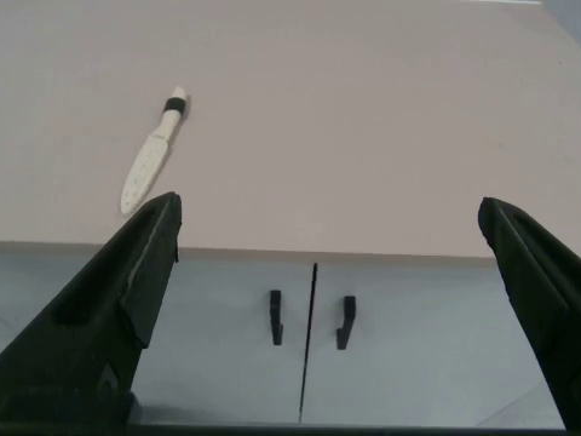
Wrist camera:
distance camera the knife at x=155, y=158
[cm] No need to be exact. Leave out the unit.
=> 43
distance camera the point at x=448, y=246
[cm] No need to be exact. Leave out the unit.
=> 38
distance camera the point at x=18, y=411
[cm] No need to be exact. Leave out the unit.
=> 6
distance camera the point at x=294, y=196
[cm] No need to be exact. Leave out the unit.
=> 41
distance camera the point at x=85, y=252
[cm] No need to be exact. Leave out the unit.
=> 37
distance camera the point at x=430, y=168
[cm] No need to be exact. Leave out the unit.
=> 44
